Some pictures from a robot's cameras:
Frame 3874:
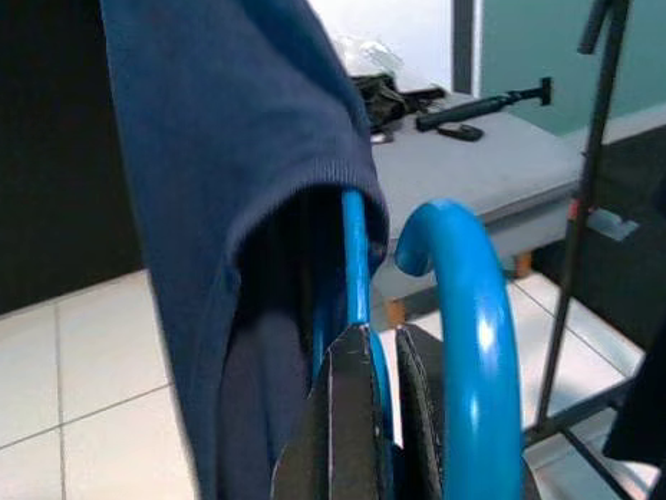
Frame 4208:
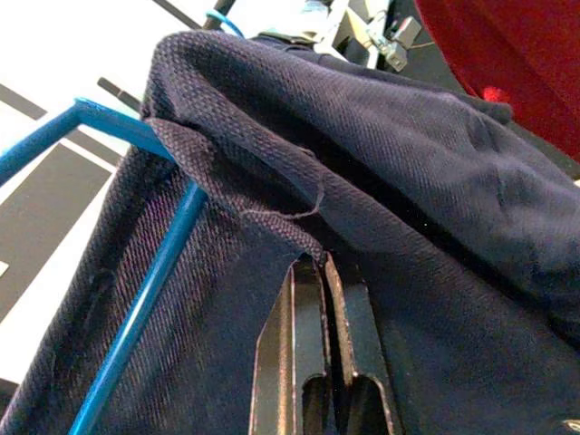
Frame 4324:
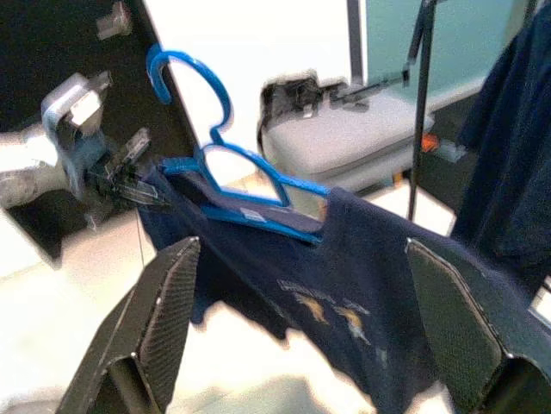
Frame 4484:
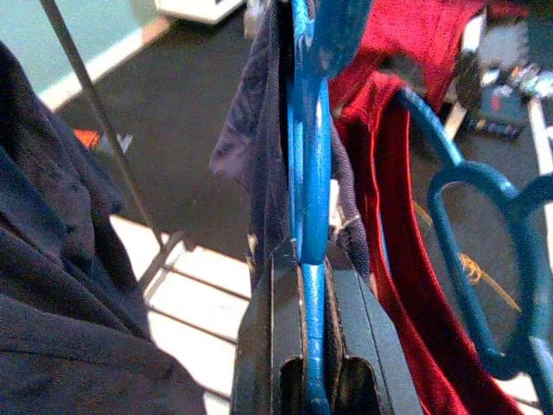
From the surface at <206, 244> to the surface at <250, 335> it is 1005 mm.
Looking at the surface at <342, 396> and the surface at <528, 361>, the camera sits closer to the surface at <342, 396>.
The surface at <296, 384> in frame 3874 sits 134 mm from the camera.
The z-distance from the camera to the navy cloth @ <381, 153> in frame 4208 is 98 mm.
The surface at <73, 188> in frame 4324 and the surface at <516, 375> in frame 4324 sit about 402 mm from each other.
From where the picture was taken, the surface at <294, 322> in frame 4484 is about 68 mm away.
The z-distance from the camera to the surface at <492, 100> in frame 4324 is 645 mm.
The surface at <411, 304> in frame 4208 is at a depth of 107 mm.
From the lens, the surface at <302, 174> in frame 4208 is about 89 mm away.
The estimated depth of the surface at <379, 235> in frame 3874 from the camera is 137 mm.
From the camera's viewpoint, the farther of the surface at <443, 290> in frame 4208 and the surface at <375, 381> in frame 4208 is the surface at <443, 290> in frame 4208.
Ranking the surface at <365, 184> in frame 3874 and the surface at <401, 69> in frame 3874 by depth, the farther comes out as the surface at <401, 69> in frame 3874.
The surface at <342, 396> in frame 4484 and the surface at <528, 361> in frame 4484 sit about 103 mm from each other.
